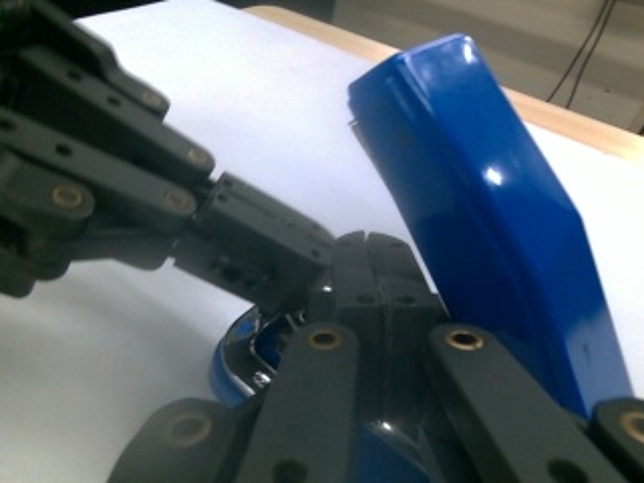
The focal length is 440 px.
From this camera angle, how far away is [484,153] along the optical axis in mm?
68

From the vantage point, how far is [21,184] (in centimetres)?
7.7

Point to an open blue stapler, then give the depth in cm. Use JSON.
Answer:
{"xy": [494, 232], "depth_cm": 6.6}

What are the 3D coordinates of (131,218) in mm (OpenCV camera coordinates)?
(-41, -5, 94)

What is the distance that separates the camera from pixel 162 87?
11.29 inches

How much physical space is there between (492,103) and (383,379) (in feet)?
0.164

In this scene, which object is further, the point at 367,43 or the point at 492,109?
the point at 367,43

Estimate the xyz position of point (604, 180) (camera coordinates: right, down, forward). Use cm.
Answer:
(16.1, -3.5, 24.5)

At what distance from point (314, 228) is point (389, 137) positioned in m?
0.052

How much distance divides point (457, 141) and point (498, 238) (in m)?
0.016

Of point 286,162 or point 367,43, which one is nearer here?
point 286,162

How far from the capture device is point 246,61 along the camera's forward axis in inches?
12.96

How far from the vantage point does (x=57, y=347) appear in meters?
0.145

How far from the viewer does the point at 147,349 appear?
147mm

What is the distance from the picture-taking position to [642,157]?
31.1 centimetres

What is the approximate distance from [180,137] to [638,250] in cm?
20.9

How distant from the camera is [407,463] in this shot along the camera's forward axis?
3.41 inches

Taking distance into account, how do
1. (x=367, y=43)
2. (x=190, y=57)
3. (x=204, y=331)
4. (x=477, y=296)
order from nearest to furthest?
(x=477, y=296)
(x=204, y=331)
(x=190, y=57)
(x=367, y=43)
